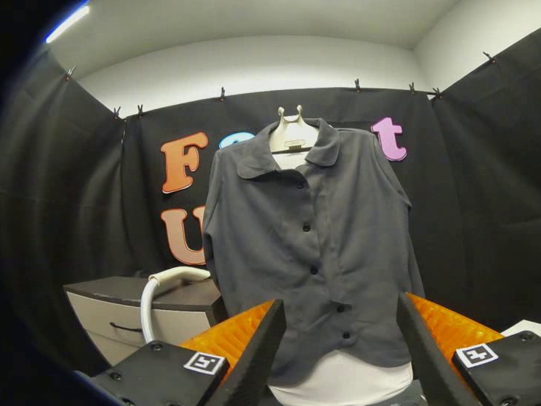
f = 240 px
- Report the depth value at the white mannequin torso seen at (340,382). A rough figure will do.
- about 15 inches
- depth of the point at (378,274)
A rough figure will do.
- about 17 inches
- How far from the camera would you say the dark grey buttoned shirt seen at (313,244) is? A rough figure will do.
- about 18 inches
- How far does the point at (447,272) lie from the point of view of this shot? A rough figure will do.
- about 38 inches
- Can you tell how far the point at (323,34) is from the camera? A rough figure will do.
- about 68 inches
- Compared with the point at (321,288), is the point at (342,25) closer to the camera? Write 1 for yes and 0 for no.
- 0
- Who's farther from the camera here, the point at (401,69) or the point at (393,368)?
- the point at (401,69)
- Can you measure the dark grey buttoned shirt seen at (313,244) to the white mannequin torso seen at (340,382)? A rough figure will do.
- about 15 inches
